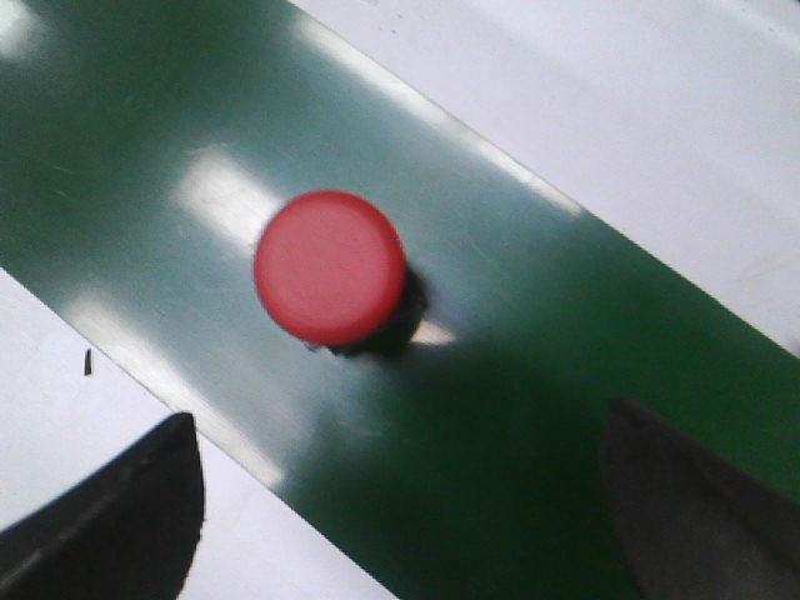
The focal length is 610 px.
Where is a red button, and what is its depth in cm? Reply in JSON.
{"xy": [329, 268], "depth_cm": 13.6}
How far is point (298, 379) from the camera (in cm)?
21.9
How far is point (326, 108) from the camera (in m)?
0.23
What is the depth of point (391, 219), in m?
0.22
